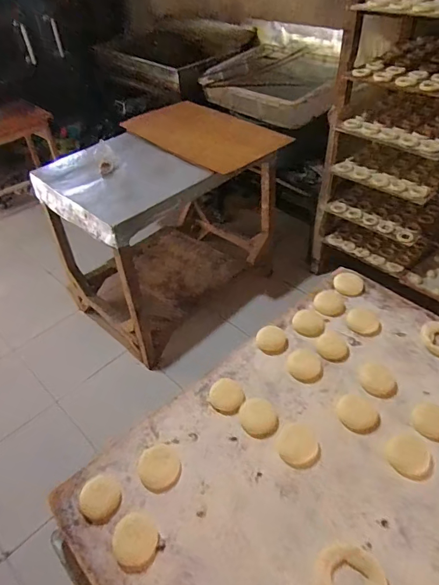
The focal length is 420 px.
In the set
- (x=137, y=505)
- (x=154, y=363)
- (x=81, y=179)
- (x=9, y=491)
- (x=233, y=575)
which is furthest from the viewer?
(x=154, y=363)

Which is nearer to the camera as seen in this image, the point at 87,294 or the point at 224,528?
the point at 224,528

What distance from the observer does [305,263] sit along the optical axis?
2098 mm

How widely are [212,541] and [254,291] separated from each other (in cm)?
164.1

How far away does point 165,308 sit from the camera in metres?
1.72

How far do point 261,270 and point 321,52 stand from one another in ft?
3.70

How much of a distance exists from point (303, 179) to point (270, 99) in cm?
36.5

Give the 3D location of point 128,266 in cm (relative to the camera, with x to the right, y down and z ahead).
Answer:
(-31.9, -8.9, 146.4)

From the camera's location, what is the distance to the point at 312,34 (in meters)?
2.11

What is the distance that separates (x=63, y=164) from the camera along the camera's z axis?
1.71m

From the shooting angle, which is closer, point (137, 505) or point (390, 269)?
point (137, 505)

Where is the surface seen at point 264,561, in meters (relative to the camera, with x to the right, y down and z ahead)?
(0.049, 0.288, 0.448)

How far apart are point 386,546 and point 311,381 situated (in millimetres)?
217

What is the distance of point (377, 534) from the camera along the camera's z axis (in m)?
0.46

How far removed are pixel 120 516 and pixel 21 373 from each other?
4.769ft

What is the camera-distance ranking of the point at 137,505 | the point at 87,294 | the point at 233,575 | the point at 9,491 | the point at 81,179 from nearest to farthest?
1. the point at 233,575
2. the point at 137,505
3. the point at 9,491
4. the point at 81,179
5. the point at 87,294

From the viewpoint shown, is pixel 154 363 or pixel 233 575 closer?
pixel 233 575

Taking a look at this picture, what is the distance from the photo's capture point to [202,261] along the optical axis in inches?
79.56

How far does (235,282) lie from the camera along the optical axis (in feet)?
6.57

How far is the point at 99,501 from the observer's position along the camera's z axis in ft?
1.62

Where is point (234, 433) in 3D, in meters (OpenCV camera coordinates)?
(0.020, 0.186, 0.552)

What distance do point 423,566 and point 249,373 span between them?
29.9 cm

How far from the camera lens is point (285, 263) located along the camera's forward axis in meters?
2.08
